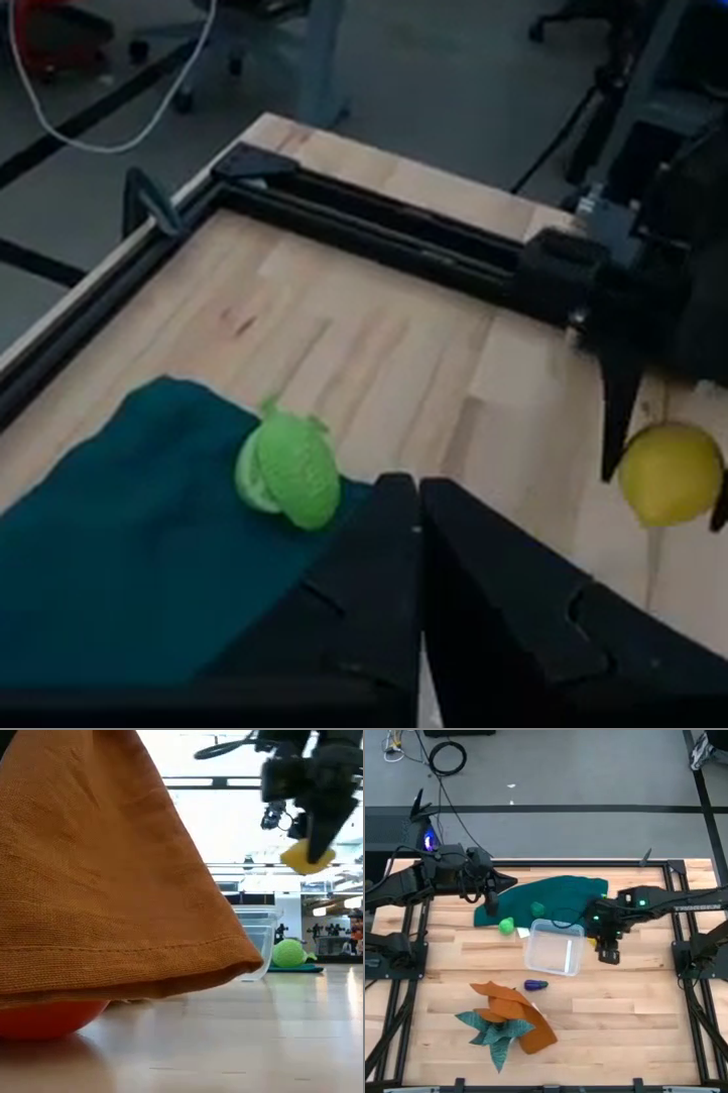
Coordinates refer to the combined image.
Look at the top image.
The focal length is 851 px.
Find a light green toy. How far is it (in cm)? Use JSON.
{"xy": [291, 467], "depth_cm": 47.7}
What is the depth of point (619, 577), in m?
0.505
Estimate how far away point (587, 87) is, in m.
3.418
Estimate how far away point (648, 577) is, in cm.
50.9
